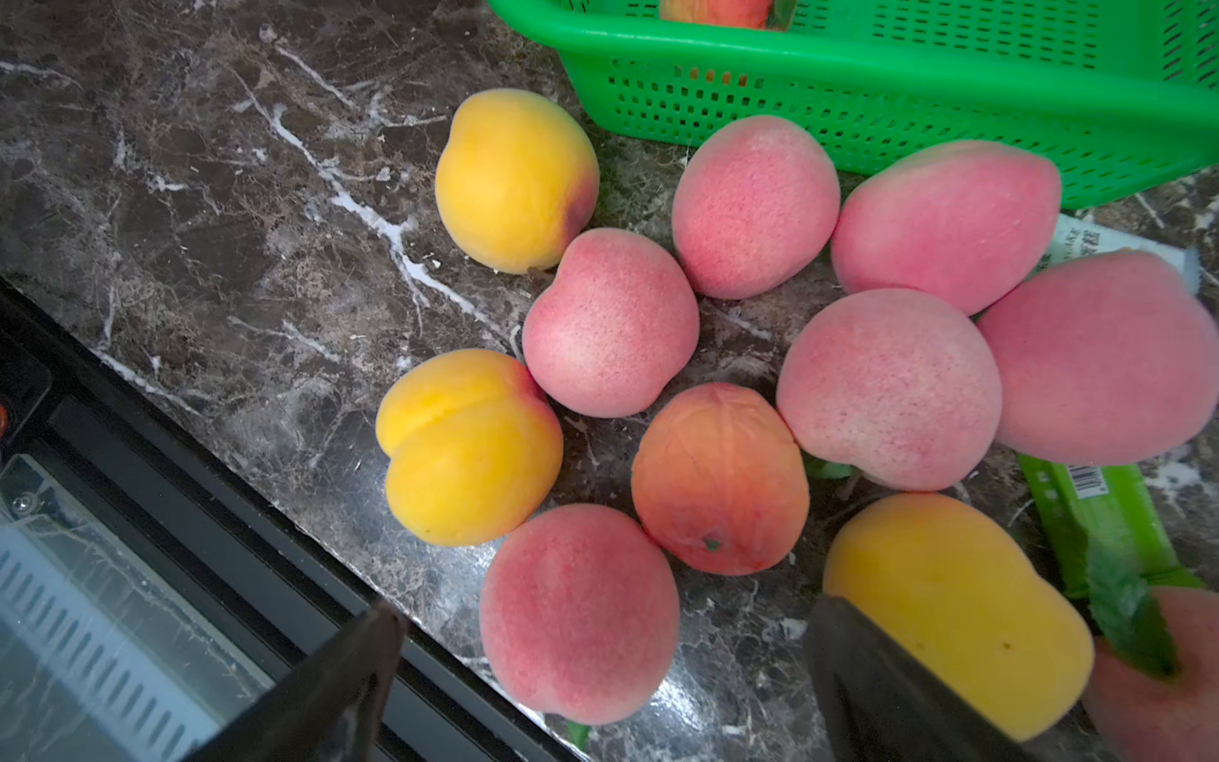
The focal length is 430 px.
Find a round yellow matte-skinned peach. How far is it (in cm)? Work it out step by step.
Position in the image: (467, 424)
Edge pixels: (391, 460), (560, 431)
Apparent size = √((560 - 391)² + (460 - 431)²) = 171 px
Actual size ≈ 7.0 cm
Depth = focal length × actual size / apparent size = 430 × 7.0 / 171 = 17.6 cm
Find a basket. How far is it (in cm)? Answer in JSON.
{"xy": [1081, 80], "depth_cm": 14.5}
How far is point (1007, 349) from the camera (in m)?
0.17
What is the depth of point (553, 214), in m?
0.20
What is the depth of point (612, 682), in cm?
15.0
